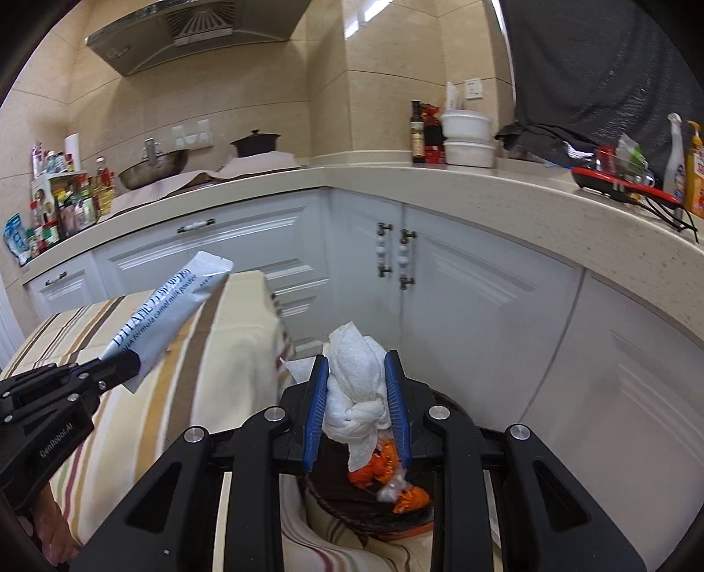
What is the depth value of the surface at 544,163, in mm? The camera is 580mm from the surface at 544,163.
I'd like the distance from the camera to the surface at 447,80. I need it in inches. I'd estimate 32in.
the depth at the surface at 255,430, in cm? Depth: 7cm.
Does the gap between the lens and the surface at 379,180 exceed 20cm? yes
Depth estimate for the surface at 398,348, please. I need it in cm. Roughly 63cm from the viewpoint.
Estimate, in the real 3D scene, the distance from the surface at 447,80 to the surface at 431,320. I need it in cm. It comes to 102cm.
